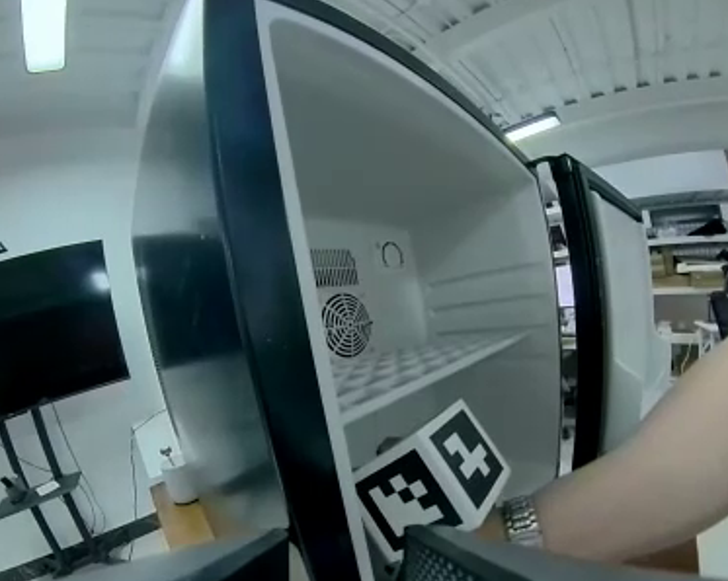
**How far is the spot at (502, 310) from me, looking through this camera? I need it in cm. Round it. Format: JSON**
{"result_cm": 40}

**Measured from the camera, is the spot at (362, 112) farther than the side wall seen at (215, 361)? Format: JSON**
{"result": true}

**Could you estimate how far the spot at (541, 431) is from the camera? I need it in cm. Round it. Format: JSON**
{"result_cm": 35}

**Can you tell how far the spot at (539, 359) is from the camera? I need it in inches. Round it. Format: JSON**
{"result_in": 14}

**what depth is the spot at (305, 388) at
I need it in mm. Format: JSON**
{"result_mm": 88}

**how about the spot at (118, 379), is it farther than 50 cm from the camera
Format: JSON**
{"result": true}

